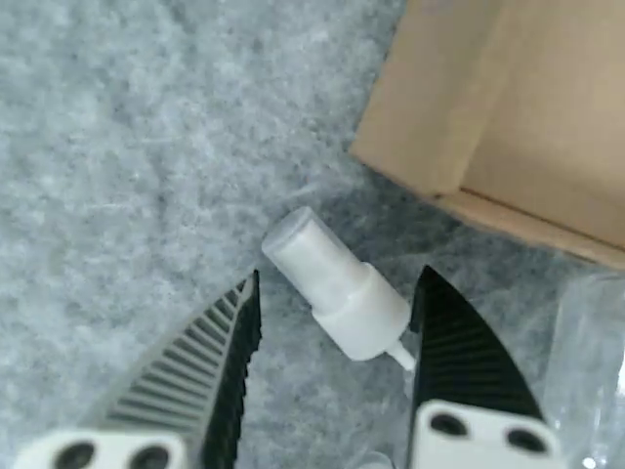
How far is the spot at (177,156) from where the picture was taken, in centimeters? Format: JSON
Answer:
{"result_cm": 11.2}
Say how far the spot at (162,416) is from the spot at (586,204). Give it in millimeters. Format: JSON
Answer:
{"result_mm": 118}
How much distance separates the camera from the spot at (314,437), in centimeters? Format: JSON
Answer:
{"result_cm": 14.2}
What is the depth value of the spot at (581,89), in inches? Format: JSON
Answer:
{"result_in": 4.5}
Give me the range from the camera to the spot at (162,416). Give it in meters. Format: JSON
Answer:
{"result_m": 0.080}
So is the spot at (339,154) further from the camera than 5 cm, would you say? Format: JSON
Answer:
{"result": true}
